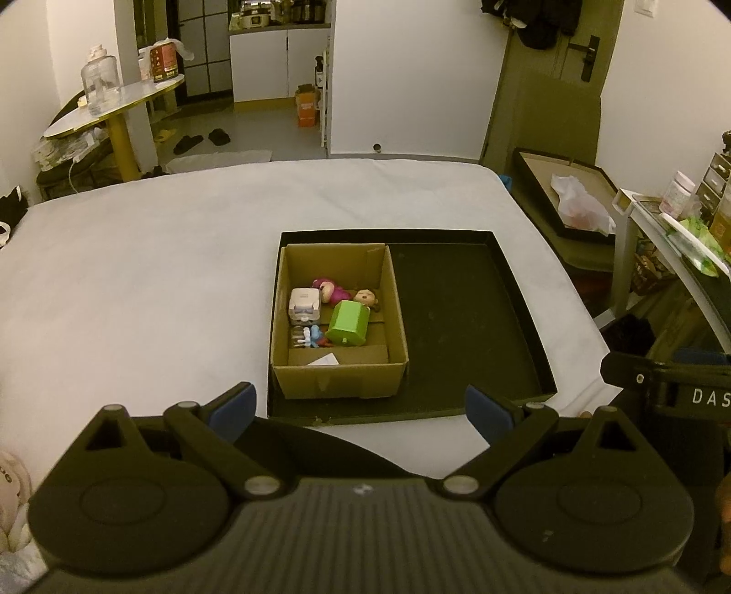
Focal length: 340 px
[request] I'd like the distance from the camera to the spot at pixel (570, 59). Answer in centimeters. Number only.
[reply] 89.7
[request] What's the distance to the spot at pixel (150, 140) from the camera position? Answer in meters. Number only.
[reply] 1.586
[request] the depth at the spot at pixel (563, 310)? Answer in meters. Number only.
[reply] 0.554
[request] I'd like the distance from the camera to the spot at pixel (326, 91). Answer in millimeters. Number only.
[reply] 1600
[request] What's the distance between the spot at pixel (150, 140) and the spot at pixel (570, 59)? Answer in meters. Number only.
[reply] 2.218
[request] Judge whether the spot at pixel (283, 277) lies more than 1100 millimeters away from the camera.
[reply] No.
